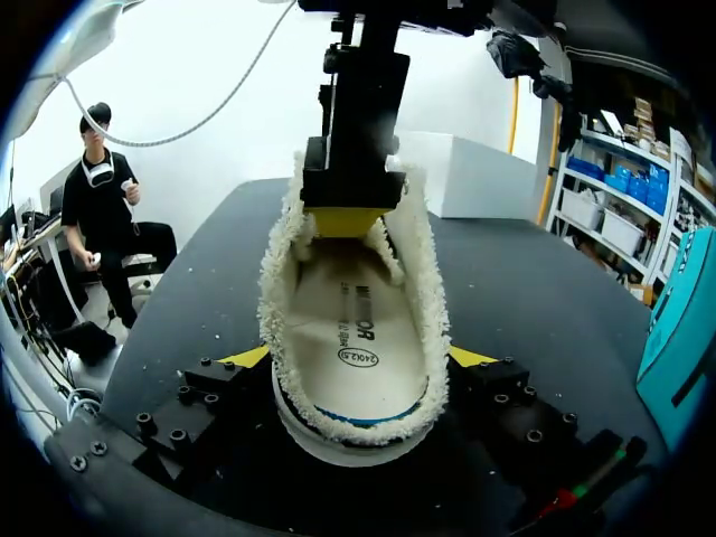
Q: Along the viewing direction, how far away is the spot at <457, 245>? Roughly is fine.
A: around 28 cm
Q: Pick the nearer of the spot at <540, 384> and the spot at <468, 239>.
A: the spot at <540, 384>
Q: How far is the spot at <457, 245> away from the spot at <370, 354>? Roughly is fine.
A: around 23 cm
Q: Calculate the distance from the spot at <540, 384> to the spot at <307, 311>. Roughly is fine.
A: around 15 cm
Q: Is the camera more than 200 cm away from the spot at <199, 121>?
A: no
